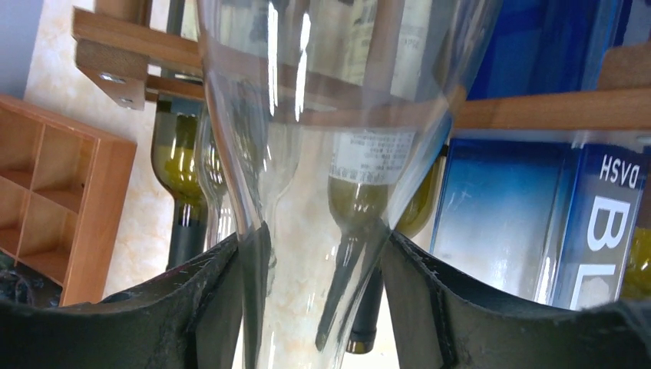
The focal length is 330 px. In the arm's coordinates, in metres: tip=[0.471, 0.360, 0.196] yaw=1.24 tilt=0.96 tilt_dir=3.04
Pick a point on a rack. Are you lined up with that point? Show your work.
Rack: at (66, 161)
Spot straight below the gripper: (376, 218)
Error right in the image ≈ -0.383 m
Error up in the image ≈ 0.064 m
Image right, in the arm's axes = (cos(yaw), sin(yaw)) = (cos(1.24), sin(1.24)) = (0.325, 0.946)
Image up, in the arm's axes = (-sin(yaw), cos(yaw)) = (-0.946, 0.325)
Move = error right × image right + error up × image up = -0.383 × (0.325, 0.946) + 0.064 × (-0.946, 0.325) = (-0.185, -0.342) m
Target = tip + move = (0.471, 0.360) + (-0.185, -0.342) = (0.286, 0.018) m
Length of the move = √((-0.185)² + (-0.342)²) = 0.389 m
Lined up (within 0.02 m)? 0.389 ≥ 0.02, so no
